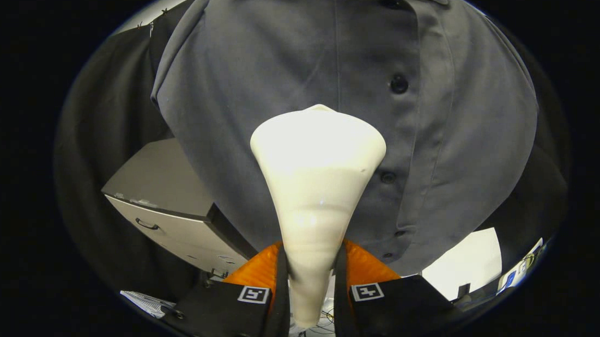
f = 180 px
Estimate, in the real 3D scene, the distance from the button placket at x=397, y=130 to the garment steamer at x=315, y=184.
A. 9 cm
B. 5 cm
A. 9 cm
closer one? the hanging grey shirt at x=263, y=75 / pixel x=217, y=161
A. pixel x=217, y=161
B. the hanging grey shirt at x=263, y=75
B. the hanging grey shirt at x=263, y=75
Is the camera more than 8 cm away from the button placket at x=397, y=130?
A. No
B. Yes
B. Yes
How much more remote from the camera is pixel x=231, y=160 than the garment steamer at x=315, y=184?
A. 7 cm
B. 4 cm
A. 7 cm
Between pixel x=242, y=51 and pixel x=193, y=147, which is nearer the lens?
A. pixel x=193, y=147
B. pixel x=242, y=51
B. pixel x=242, y=51
